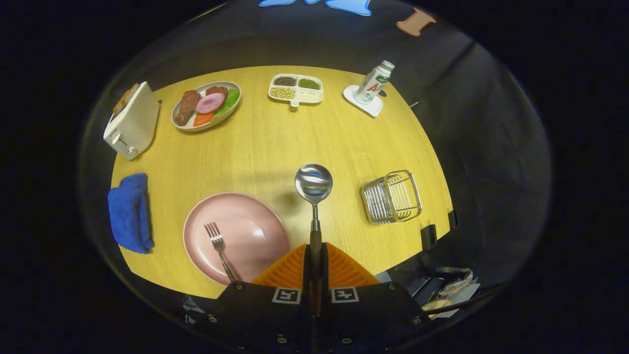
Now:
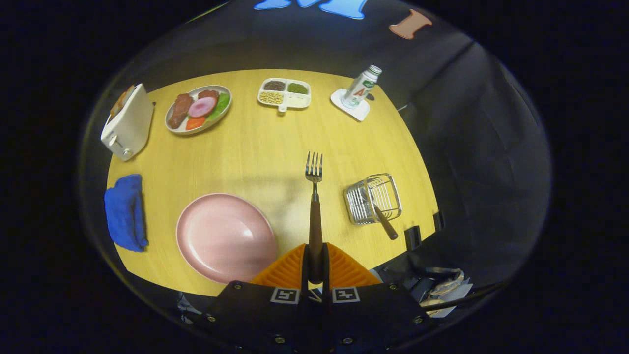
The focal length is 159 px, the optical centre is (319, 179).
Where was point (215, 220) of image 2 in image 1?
[224, 219]
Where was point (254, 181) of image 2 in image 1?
[266, 179]
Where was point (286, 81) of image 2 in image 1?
[296, 77]
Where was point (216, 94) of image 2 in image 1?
[225, 90]
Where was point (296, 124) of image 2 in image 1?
[309, 119]
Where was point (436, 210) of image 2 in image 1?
[451, 209]
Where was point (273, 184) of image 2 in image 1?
[287, 182]
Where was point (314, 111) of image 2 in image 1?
[327, 106]
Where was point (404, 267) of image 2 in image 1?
[414, 266]
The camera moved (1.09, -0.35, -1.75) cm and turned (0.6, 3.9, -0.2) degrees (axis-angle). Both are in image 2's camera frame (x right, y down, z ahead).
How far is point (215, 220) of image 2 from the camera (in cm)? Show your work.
Match in image 1: (224, 219)
Lens distortion: too large to triangulate
Estimated depth: about 24.8 cm
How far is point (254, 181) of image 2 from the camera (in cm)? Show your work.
Match in image 1: (266, 179)
Lens distortion: small
Corrected for the turn = (266, 179) rotated by (-0.6, -3.9, 0.2) degrees = (254, 180)
Parallax in y = 180 - 181 = -1 px, too small to triangulate
Estimated depth: about 31.2 cm
